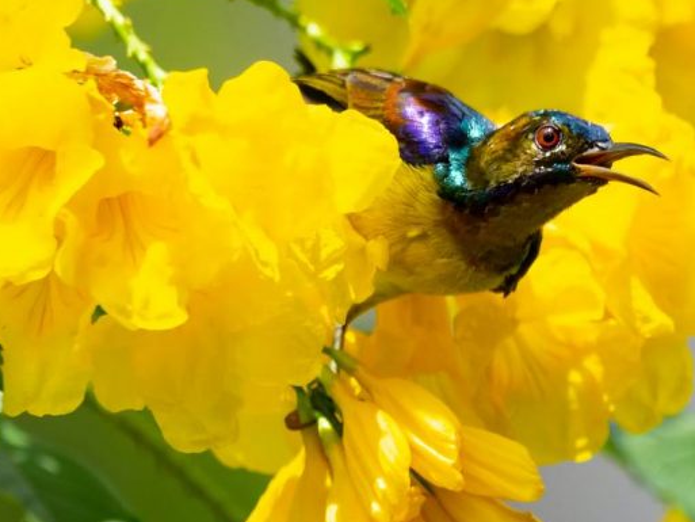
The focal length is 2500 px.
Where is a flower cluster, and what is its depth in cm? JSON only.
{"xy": [110, 210], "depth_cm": 41.9}
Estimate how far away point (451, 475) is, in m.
0.433
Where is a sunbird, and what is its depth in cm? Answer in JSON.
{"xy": [468, 183], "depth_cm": 47.6}
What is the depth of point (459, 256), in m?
0.471
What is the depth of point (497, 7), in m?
0.530
